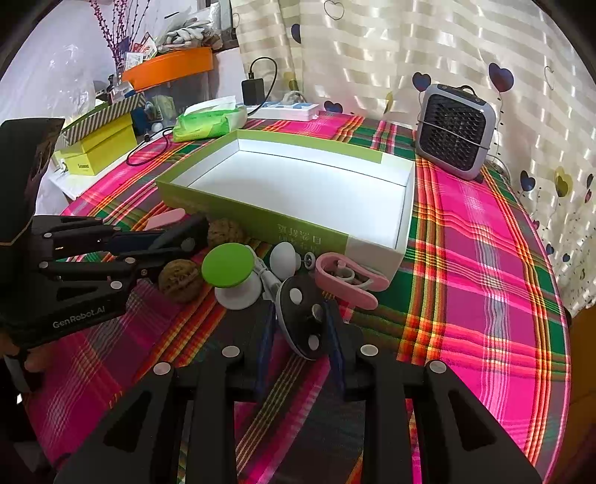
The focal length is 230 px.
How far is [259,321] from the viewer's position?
3.84 inches

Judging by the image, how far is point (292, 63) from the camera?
16.31 inches

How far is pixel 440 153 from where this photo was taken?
273 mm

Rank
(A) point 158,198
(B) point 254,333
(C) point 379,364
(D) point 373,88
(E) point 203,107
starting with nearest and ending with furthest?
(C) point 379,364
(B) point 254,333
(A) point 158,198
(E) point 203,107
(D) point 373,88

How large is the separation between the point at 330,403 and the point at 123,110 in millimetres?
620

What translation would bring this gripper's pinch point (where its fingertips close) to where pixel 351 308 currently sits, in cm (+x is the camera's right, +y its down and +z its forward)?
(3.5, 0.2, 1.5)

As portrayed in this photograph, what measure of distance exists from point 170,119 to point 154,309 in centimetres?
56.9

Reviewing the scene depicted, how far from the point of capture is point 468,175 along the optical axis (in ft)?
0.841

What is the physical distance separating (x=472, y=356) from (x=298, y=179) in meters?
0.238

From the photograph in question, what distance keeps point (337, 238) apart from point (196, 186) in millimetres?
193

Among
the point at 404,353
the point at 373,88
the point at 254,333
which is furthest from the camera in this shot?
the point at 373,88

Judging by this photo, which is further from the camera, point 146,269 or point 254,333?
point 146,269

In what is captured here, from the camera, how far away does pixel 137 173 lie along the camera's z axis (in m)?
0.305

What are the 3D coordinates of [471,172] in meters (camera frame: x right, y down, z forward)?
(0.255, -0.114, 0.250)

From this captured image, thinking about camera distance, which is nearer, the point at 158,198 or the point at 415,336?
the point at 415,336

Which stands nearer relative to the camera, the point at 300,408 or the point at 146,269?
the point at 300,408

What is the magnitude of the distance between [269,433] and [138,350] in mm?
104

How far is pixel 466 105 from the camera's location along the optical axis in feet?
0.653

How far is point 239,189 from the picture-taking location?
0.786ft

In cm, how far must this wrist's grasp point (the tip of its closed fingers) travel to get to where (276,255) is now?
4.1

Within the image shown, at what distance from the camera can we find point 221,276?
5.04 inches

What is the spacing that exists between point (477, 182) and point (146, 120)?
32.33 inches

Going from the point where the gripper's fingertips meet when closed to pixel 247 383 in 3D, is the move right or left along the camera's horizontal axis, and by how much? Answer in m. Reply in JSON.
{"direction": "left", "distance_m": 0.018}

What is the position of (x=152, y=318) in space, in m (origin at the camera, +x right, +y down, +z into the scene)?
(-0.106, 0.050, 0.138)

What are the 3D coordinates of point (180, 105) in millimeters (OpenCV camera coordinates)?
(-322, -397, 479)

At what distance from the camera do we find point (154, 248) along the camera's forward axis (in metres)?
0.148

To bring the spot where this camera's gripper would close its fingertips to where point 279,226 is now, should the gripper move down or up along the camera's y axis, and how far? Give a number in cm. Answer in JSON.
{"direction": "up", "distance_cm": 5.3}
